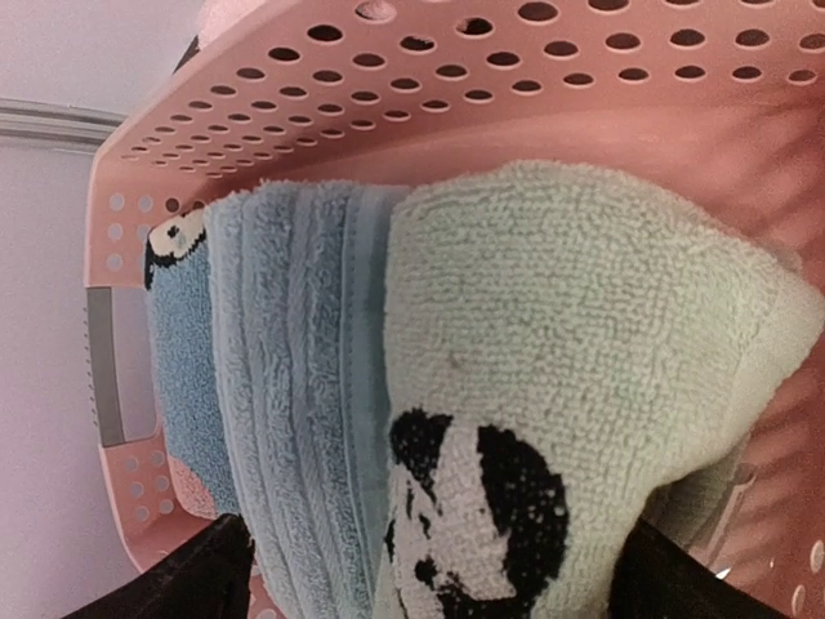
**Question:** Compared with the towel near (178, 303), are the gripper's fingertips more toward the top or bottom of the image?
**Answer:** bottom

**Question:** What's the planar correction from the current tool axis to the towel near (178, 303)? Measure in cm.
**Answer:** 9.6 centimeters left and 3.2 centimeters up

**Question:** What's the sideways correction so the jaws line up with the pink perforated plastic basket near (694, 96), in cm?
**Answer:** 7.3 centimeters right

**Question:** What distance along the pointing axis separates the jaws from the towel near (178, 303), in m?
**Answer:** 0.074 meters

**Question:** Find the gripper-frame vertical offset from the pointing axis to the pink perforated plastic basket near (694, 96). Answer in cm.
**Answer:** 10.5 centimeters up

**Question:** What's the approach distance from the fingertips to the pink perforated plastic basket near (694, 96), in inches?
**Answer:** 1.8 inches

